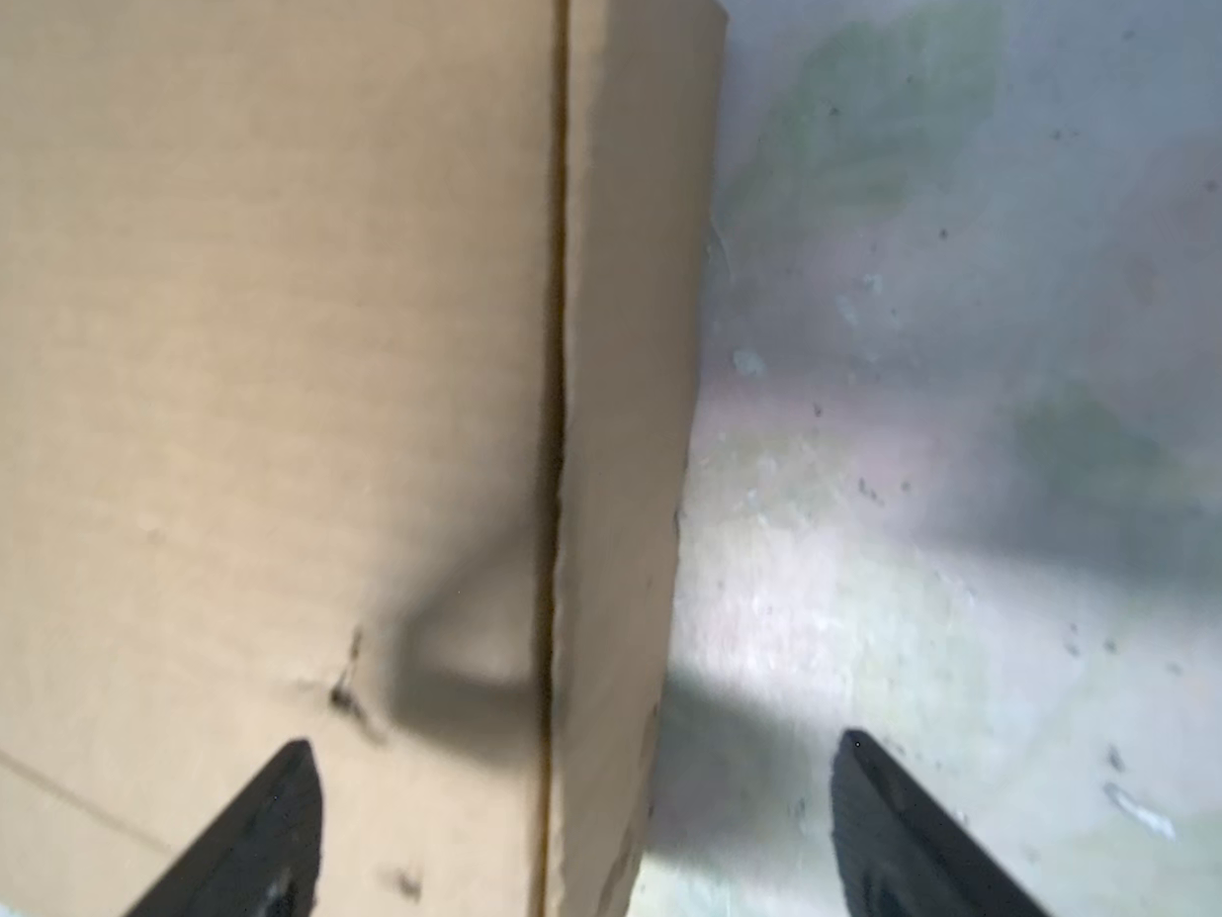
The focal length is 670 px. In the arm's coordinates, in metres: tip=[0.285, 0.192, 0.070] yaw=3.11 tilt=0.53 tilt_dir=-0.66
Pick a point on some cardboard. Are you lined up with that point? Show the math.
Cardboard: at (185, 230)
Where the gripper would land: (561, 770)
Gap right in the image ≈ -0.063 m
Gap up in the image ≈ 0.071 m
Image right, in the arm's axes = (cos(yaw), sin(yaw)) = (cos(3.11), sin(3.11)) = (-1.000, 0.032)
Image up, in the arm's axes = (-sin(yaw), cos(yaw)) = (-0.032, -1.000)
Move = gap right * image right + gap up * image up = -0.063 * (-1.000, 0.032) + 0.071 * (-0.032, -1.000) = (0.061, -0.073) m
New position = tip + move = (0.285, 0.192) + (0.061, -0.073) = (0.346, 0.119) m
Distance to move = sqrt(0.061^2 + (-0.073)^2) = 0.095 m
Lined up (within 0.02 m)? 0.095 >= 0.02, so no
